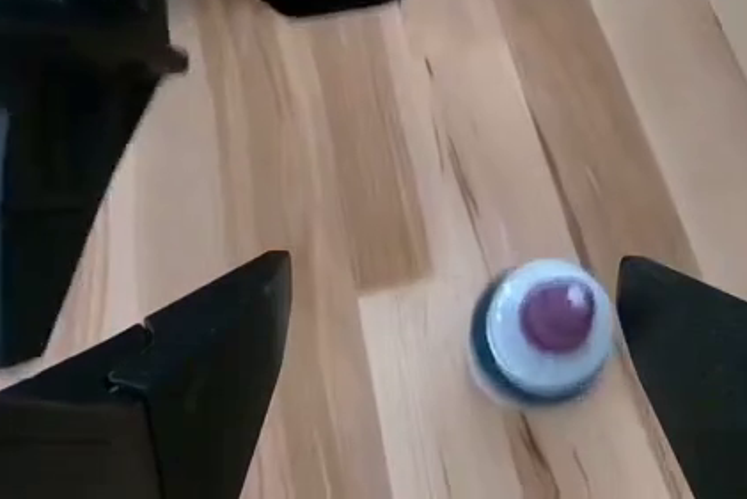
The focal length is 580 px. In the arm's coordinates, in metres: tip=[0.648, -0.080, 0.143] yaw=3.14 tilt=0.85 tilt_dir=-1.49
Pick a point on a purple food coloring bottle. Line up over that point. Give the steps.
Purple food coloring bottle: at (547, 331)
Going straight down, the gripper lands at: (470, 332)
Offset right in the image ≈ 0.016 m
Offset up in the image ≈ -0.006 m
Image right, in the arm's axes = (cos(yaw), sin(yaw)) = (cos(3.14), sin(3.14)) = (-1.000, 0.002)
Image up, in the arm's axes = (-sin(yaw), cos(yaw)) = (-0.002, -1.000)
Move = offset right · image right + offset up · image up = 0.016 · (-1.000, 0.002) + (-0.006) · (-0.002, -1.000) = (-0.016, 0.006) m
Goal = tip + move = (0.648, -0.080) + (-0.016, 0.006) = (0.632, -0.074) m
Length of the move = √((-0.016)² + 0.006²) = 0.017 m
Lined up already (within 0.02 m)? 0.017 < 0.02, so yes
